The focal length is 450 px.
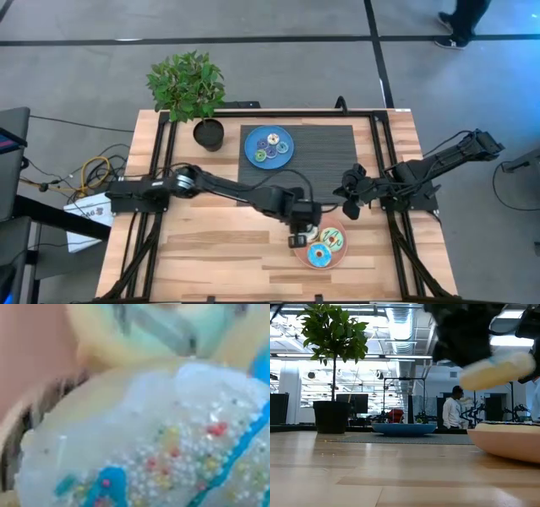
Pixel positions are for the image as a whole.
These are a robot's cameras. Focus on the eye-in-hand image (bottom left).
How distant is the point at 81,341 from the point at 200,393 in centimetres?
10.3

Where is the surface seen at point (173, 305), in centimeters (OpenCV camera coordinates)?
(1.3, -3.6, 18.0)

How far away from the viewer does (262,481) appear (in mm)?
100

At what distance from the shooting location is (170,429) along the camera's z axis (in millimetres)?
93

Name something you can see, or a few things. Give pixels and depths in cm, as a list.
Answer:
- cream donut (188,479): 9.3 cm

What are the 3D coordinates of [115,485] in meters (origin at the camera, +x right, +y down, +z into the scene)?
(-0.004, 0.015, 0.086)

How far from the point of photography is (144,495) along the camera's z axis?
0.089 m

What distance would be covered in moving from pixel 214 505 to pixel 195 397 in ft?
0.074

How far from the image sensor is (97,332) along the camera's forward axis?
0.183m

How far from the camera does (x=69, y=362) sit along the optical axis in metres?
0.197

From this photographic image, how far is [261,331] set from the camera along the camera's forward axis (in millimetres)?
162

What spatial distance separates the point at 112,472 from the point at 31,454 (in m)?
0.018

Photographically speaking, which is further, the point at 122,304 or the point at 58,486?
the point at 122,304

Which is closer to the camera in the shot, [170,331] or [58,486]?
[58,486]

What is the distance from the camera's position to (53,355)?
7.71 inches

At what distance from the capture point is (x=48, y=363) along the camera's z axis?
0.194 metres
